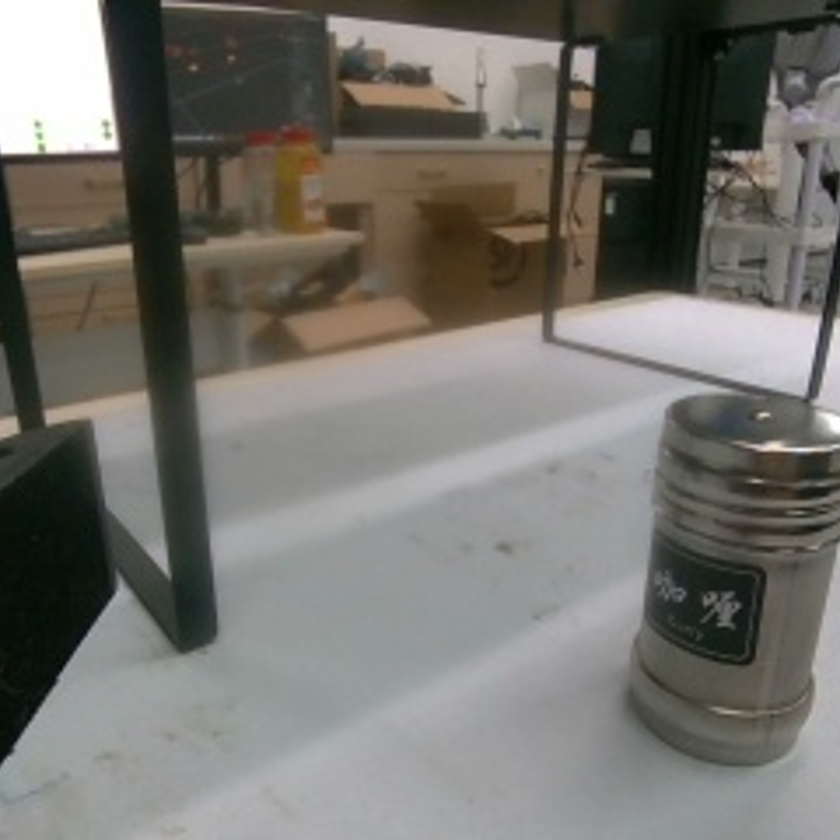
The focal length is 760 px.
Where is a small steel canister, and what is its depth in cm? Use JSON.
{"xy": [754, 470], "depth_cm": 15.4}
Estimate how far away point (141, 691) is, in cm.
20.3
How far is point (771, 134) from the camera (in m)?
2.426
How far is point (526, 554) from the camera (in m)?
0.270
